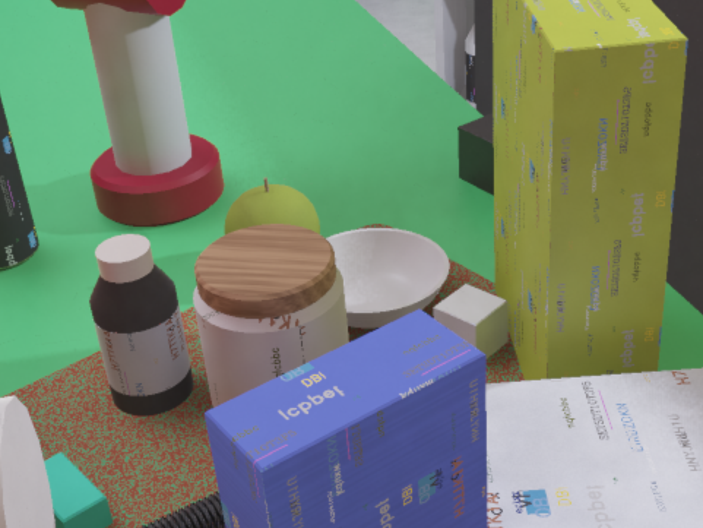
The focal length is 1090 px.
1. Compute the depth of pixel (556,303) in camera coordinates. (Unit: inches)
21.3
2. Could you figure out which of the cube at (475,318) and the box at (582,160) is farther away?
cube
3. Can you tell how far pixel (640,294) is from the camera? (Unit: inches)
21.3
4. How far away from the viewer does pixel (502,268) sit? (Unit: inches)
26.7
5. nearer the camera? pixel (369,383) or pixel (360,284)
pixel (369,383)
6. How much distance lies between the cube at (475,318) and the box at (582,160), point to point? (Unit: inches)
6.4
7. Depth estimate for pixel (645,467), please. (Unit: inches)
18.9
8. depth of pixel (10,186)
(Unit: inches)
29.9
